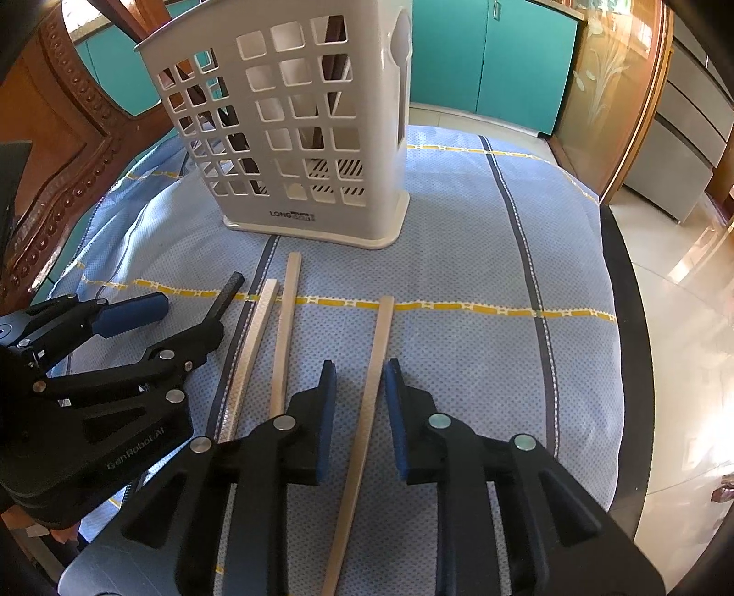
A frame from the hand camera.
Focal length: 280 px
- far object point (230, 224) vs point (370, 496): point (230, 224)
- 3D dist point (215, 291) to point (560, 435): 21cm
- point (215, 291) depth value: 16cm
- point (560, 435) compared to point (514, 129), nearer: point (560, 435)
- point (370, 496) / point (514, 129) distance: 160cm
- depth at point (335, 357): 13cm
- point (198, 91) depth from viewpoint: 10cm
